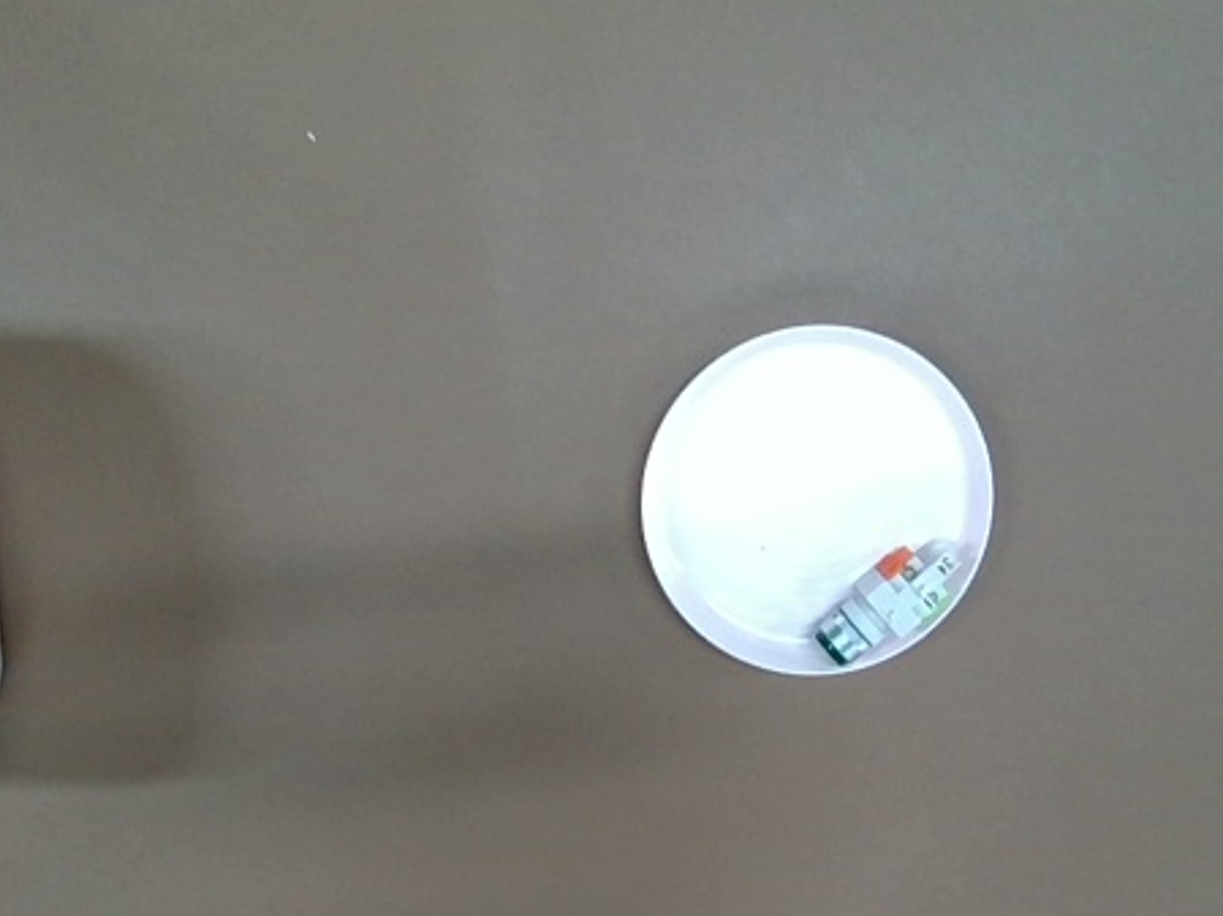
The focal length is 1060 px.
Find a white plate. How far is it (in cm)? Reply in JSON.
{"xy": [819, 449], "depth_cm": 56.3}
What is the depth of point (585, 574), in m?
0.582
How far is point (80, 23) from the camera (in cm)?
52.3
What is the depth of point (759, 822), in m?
0.612
